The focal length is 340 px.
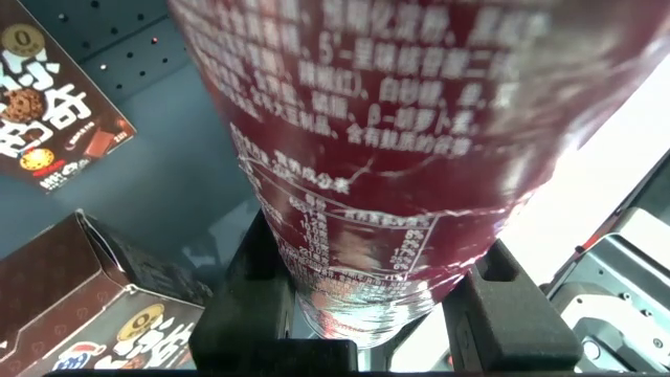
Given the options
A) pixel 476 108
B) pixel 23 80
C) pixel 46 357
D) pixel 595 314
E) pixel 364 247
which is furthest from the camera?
pixel 595 314

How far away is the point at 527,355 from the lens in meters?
0.066

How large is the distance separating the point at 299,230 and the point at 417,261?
0.88 inches

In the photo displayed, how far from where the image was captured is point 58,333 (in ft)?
0.373

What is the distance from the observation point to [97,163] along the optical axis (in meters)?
0.300

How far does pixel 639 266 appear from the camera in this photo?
15.54 inches

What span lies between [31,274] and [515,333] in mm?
154

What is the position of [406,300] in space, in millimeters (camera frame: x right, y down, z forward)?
(17, 25, 78)

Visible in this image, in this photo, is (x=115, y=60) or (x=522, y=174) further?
(x=115, y=60)

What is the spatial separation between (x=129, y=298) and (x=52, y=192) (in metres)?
0.231

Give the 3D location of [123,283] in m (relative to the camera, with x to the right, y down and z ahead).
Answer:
(-0.077, 0.033, 0.123)

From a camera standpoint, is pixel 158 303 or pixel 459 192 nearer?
pixel 459 192

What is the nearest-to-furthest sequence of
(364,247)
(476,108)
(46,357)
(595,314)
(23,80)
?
(476,108) → (364,247) → (46,357) → (23,80) → (595,314)

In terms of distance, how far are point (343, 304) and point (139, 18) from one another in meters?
0.315

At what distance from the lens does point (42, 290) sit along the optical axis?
4.65 inches

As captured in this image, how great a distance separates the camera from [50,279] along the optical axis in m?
0.120

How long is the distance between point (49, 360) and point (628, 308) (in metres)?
0.504

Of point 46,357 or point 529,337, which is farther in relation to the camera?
point 46,357

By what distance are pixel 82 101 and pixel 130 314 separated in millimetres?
197

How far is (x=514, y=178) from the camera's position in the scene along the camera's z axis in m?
0.047

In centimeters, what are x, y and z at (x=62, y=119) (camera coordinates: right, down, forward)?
(-20.1, -5.4, 24.9)

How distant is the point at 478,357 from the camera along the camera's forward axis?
0.243 feet

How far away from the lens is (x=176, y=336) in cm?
18.1
